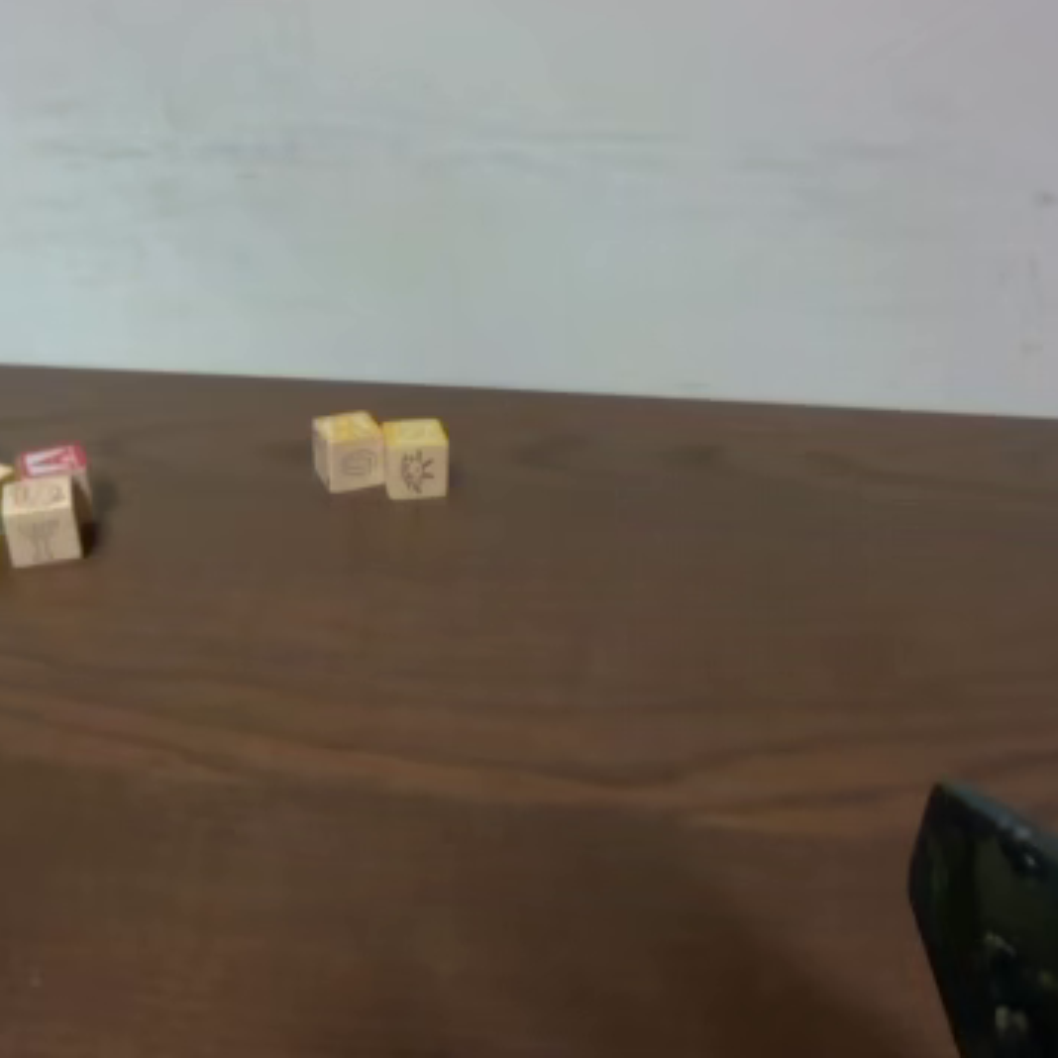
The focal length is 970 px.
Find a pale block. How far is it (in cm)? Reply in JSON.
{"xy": [349, 450], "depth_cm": 48.3}
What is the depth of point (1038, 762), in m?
0.33
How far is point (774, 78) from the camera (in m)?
0.51
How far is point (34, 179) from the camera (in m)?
0.57
